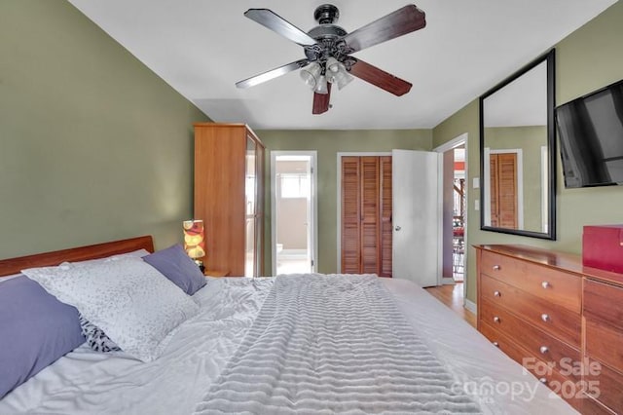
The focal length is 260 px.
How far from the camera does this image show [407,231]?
3945 mm

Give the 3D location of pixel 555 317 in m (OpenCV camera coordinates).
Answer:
(1.40, 0.63, 1.52)

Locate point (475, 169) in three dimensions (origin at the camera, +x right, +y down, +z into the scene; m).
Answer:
(1.90, -0.44, 3.06)

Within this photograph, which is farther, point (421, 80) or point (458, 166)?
point (458, 166)

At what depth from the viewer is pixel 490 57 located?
2166mm

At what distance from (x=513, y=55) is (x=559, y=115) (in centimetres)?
67

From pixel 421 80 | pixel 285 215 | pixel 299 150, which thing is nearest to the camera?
pixel 421 80

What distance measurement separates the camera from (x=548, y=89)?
2051 millimetres

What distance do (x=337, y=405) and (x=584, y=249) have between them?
1597 mm

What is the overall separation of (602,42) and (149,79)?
3.34 metres

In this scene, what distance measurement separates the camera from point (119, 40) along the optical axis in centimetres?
192

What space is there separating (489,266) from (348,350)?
1698mm

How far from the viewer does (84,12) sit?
1.64 m

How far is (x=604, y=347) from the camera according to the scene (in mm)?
1248

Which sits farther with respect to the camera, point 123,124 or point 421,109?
point 421,109

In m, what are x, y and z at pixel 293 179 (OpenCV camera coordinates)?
(-0.44, -0.68, 6.46)

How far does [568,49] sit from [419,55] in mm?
1021

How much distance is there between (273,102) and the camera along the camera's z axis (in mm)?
3070

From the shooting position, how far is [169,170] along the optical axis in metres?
2.62

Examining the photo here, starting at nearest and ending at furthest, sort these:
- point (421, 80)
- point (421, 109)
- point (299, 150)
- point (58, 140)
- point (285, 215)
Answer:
1. point (58, 140)
2. point (421, 80)
3. point (421, 109)
4. point (299, 150)
5. point (285, 215)

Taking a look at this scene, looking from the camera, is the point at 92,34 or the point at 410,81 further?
the point at 410,81

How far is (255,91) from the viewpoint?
2.76m

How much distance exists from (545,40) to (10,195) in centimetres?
342
